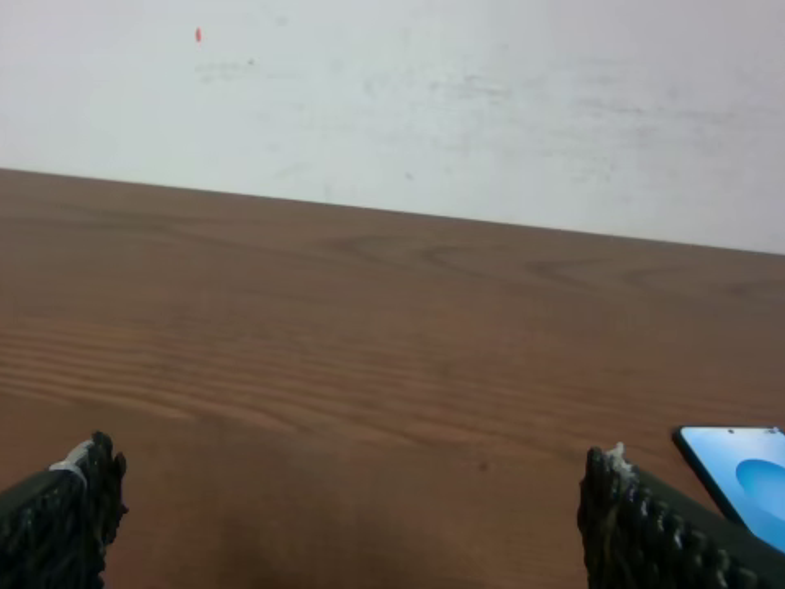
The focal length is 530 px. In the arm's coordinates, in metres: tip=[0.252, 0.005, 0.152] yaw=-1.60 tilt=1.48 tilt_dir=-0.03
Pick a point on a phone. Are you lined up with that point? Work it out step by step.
Phone: pixel (771, 490)
Spot straight below the gripper: below the image
Offset right in the image ≈ 0.254 m
Offset up in the image ≈ 0.138 m
Image right, in the arm's axes = (cos(yaw), sin(yaw)) = (cos(-1.60), sin(-1.60)) = (-0.029, -1.000)
Image up, in the arm's axes = (-sin(yaw), cos(yaw)) = (1.000, -0.029)
Move = offset right × image right + offset up × image up = 0.254 × (-0.029, -1.000) + 0.138 × (1.000, -0.029) = (0.131, -0.258) m
New position = tip + move = (0.252, 0.005) + (0.131, -0.258) = (0.383, -0.253) m
Distance to move = √(0.131² + (-0.258)²) = 0.289 m
Lined up (within 0.02 m)? 0.289 ≥ 0.02, so no
